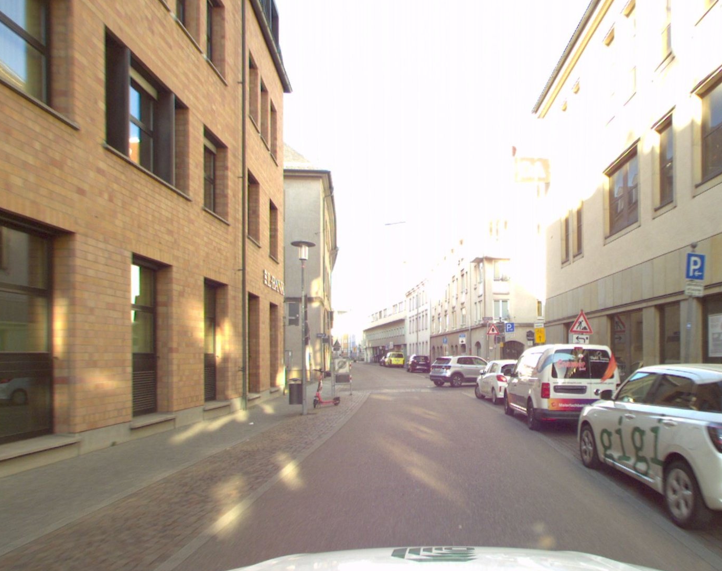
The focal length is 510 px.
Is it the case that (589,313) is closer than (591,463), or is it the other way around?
(591,463)

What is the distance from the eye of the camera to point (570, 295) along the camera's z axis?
18355 millimetres

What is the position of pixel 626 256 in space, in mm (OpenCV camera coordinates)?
(7383, -842, 13633)

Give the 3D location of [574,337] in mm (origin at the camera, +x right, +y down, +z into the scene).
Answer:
(6854, 1574, 15636)

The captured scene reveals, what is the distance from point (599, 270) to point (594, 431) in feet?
34.9

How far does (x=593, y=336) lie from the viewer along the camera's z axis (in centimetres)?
1586

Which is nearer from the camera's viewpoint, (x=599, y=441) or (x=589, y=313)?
(x=599, y=441)

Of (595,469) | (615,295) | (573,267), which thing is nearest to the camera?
(595,469)

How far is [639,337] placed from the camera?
15225 millimetres

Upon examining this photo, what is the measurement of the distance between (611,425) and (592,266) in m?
11.6

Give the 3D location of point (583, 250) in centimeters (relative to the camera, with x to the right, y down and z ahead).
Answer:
(747, -122, 1664)

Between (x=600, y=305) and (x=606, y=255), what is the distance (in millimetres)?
1580

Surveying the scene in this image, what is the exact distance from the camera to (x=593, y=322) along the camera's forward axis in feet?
52.3

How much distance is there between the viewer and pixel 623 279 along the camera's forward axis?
13.8 metres

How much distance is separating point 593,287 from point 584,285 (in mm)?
739

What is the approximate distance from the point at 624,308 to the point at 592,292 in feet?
8.10

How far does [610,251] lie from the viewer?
14.8 m

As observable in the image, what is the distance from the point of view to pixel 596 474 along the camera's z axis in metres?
6.04

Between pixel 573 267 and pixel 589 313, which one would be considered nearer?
pixel 589 313

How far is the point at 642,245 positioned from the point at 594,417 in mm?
8133

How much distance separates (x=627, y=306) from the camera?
13382mm

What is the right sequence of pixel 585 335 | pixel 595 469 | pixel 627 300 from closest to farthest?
pixel 595 469
pixel 627 300
pixel 585 335

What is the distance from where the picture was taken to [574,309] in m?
17.9
